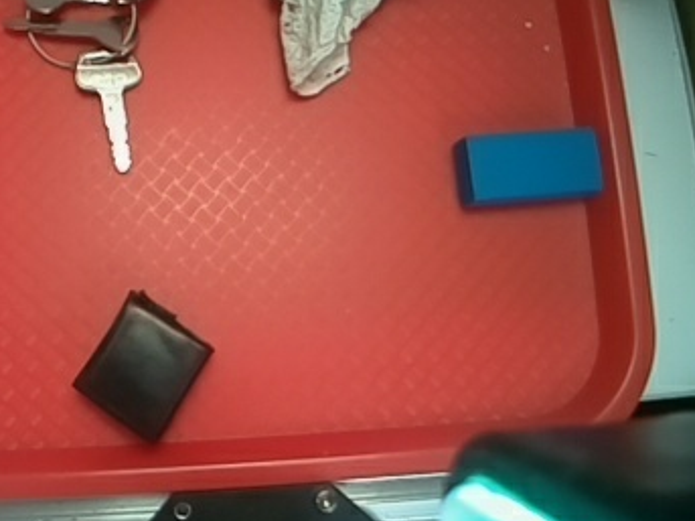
Question: How far would I have to move to get from the spot at pixel (525, 392) to the spot at pixel (669, 299) in a straight line? Use centimeters. Number only.
Answer: 8.9

Question: How far would I have to move to get from the spot at pixel (400, 128) to the spot at pixel (146, 388) in a straight line? Use centimeters. Number only.
Answer: 16.1

Question: How far would I have to move to get from the spot at pixel (598, 228) to the spot at pixel (481, 39) in a straight line? Use centimeters. Number only.
Answer: 10.2

Question: Can you tell how far the spot at pixel (669, 299) is from the camera? Use centimeters. Number only.
Answer: 34.2

Question: Need the closer of the spot at pixel (146, 388) and the spot at pixel (481, 39) to the camera.
Answer: spot at pixel (146, 388)

Question: The spot at pixel (400, 128) is less than 70 cm from camera, true? True or false?
Answer: True

